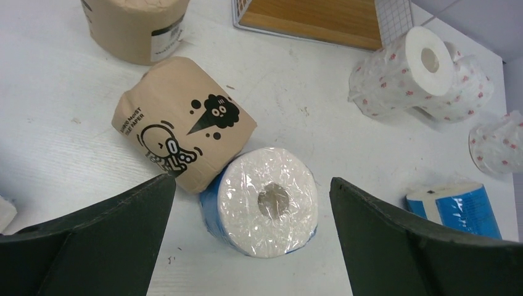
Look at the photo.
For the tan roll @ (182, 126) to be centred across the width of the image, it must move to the right.
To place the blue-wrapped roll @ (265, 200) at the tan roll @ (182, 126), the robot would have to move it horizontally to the left in the image.
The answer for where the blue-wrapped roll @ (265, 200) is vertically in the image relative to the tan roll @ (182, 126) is down.
